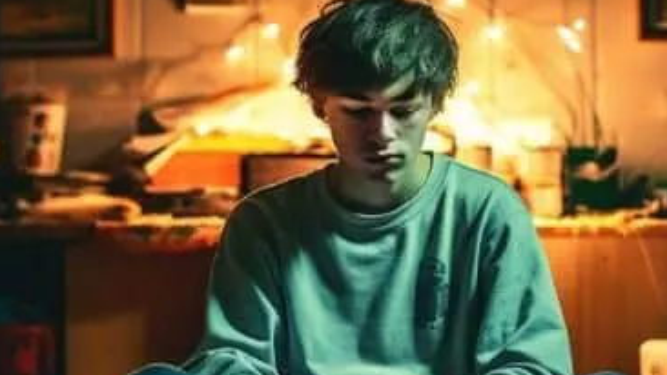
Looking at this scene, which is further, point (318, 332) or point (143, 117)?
point (143, 117)

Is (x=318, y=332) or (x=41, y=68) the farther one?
(x=41, y=68)

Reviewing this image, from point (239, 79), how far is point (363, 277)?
1922mm

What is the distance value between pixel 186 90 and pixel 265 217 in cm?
185

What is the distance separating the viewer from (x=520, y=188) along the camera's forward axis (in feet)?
11.8

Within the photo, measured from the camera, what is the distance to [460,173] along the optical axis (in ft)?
6.69

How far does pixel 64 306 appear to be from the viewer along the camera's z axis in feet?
11.5

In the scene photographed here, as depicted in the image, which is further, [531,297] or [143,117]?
[143,117]

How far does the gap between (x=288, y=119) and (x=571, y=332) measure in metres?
0.92

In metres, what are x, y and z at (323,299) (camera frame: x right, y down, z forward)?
(-0.01, 0.15, 1.96)

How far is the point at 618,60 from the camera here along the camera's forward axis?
149 inches

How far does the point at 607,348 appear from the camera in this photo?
3439 mm

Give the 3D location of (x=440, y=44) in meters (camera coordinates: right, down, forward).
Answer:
(0.14, -0.19, 1.95)

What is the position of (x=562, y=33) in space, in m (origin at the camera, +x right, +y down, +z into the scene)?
(0.60, -0.40, 3.79)

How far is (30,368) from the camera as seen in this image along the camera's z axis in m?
3.53

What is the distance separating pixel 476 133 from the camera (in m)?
3.75

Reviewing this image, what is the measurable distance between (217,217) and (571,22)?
1085 mm

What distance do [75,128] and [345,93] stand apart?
202 cm

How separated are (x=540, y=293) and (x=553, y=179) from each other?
1629 millimetres

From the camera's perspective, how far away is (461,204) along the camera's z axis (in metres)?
2.00

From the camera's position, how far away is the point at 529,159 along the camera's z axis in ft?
11.7
